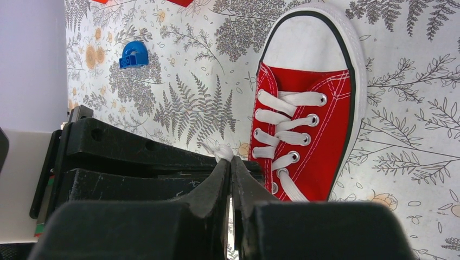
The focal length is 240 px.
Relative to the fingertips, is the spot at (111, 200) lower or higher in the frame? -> lower
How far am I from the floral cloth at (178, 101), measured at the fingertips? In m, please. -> 0.203
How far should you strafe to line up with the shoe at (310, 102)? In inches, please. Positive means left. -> -2.3
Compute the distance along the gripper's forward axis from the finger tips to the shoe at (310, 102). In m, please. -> 0.047
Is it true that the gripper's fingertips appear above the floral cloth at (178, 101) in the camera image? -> no
